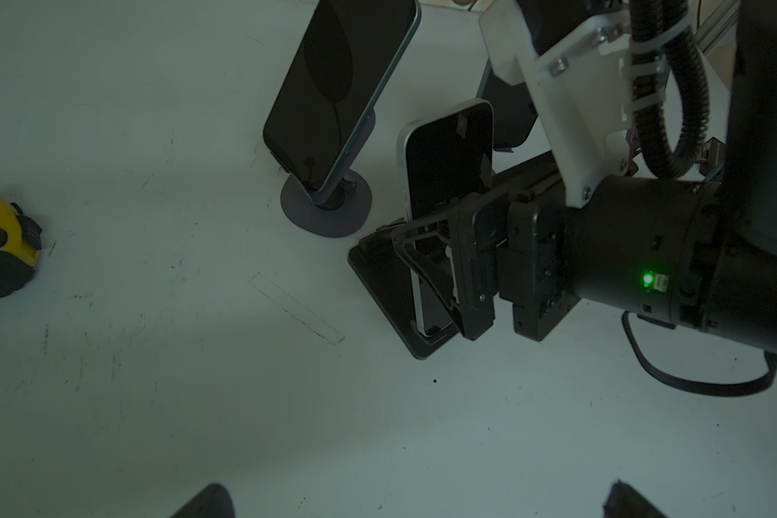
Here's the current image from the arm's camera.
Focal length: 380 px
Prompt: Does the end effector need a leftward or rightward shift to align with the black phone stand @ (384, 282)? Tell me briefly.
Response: Left.

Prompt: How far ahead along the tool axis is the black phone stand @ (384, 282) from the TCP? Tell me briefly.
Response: Close to 24.4 cm.

